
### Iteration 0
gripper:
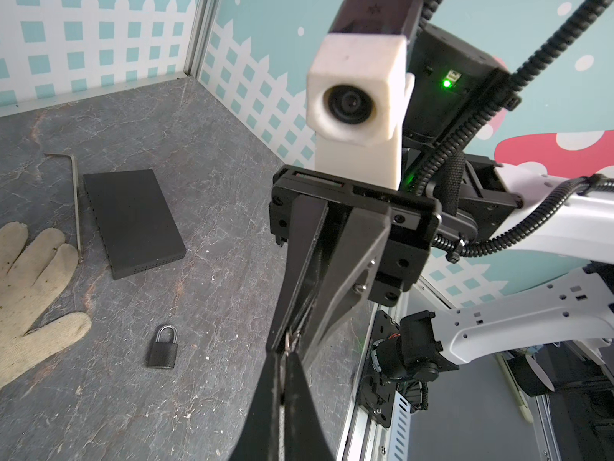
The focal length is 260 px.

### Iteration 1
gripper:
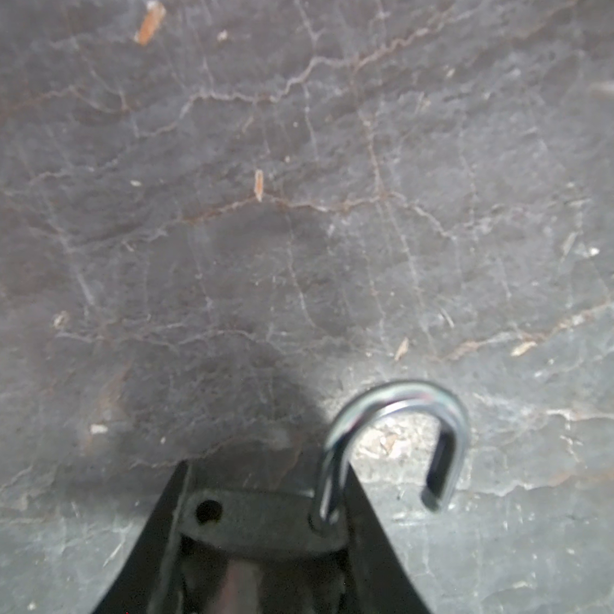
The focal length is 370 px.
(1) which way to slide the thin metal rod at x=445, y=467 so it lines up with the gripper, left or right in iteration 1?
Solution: Left
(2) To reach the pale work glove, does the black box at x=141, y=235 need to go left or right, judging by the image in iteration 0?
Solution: Left
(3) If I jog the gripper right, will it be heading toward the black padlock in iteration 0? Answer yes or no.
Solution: No
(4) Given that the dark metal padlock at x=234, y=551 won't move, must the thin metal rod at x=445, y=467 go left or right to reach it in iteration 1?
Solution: Left
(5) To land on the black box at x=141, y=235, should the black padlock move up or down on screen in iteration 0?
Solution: Up
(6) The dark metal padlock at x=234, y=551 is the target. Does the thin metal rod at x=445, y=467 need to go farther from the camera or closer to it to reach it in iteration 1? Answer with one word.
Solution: Closer
